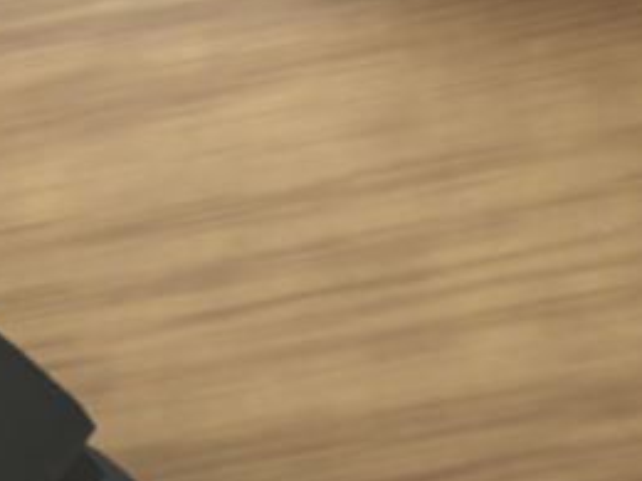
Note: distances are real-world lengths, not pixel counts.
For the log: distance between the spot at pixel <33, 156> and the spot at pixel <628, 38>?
226 millimetres

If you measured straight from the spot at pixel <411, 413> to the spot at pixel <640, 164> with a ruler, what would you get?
120 millimetres

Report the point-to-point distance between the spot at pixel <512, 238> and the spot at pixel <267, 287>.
88 millimetres

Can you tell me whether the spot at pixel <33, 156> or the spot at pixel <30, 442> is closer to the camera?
the spot at pixel <30, 442>

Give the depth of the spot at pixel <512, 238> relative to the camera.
623 millimetres

